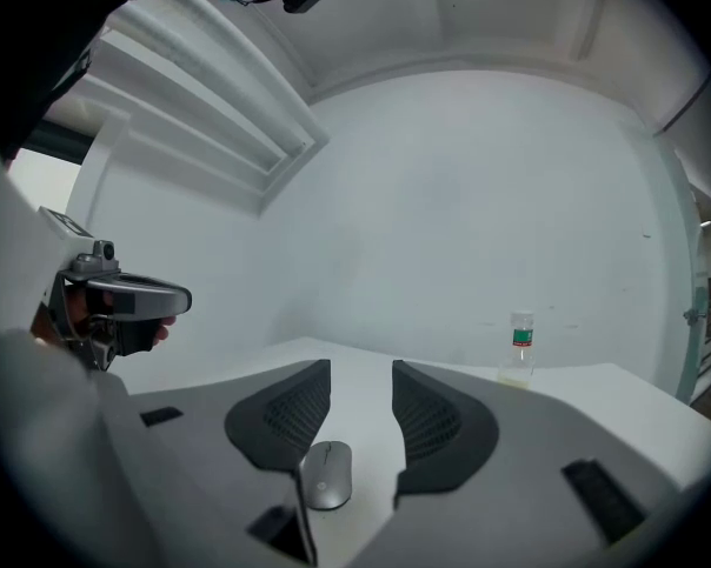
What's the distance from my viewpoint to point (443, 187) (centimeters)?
I'd estimate 61.3 centimeters.
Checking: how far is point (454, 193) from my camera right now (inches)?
Its depth is about 23.5 inches.
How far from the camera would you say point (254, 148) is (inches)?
Around 29.6 inches.
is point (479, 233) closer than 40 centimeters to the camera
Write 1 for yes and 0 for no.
0
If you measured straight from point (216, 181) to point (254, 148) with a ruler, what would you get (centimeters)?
That's roughly 29.0 centimeters.
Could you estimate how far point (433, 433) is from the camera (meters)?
Depth: 0.067 meters.
